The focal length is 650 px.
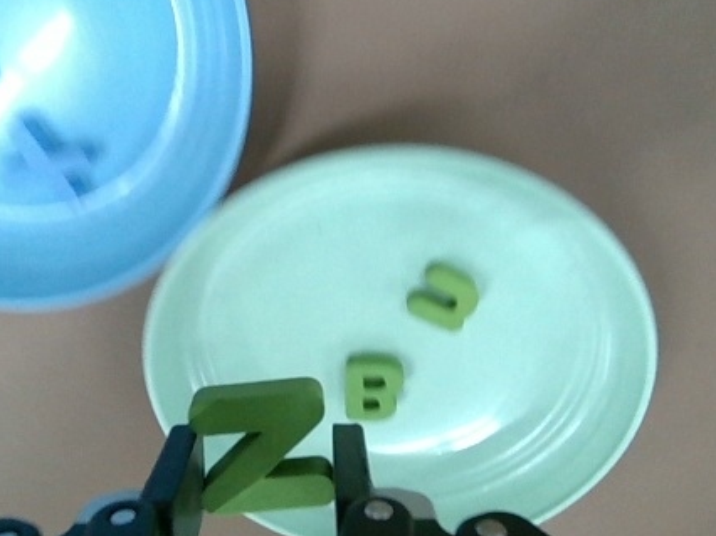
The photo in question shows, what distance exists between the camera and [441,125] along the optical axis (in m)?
0.237

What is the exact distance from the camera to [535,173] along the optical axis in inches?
9.70

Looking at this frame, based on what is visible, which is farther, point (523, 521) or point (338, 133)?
point (338, 133)

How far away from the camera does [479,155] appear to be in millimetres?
243

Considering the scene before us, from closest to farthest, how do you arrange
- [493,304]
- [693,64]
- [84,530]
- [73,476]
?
[84,530], [693,64], [493,304], [73,476]

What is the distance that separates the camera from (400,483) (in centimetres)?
31.6

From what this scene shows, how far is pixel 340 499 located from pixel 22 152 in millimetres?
187

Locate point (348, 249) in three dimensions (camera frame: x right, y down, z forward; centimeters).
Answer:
(-0.4, -0.8, 25.7)

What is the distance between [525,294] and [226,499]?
155 mm

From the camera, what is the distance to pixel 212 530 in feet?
1.138

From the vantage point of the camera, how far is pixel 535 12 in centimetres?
21.8

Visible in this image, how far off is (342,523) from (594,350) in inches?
6.85

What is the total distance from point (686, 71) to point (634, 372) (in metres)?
0.113

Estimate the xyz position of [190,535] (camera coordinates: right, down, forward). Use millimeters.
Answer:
(-36, 57, 142)

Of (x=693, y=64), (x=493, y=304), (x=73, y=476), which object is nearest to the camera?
(x=693, y=64)

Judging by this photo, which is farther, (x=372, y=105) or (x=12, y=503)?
(x=12, y=503)

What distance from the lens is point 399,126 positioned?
23.8cm

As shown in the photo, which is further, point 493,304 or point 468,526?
point 493,304

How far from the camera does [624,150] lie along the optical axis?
9.53 inches

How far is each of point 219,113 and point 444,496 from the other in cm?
20.6

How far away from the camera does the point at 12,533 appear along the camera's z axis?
0.108 meters

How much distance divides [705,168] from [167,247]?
20.0 centimetres

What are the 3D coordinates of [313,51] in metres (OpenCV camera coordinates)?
(-0.016, -0.077, 0.224)
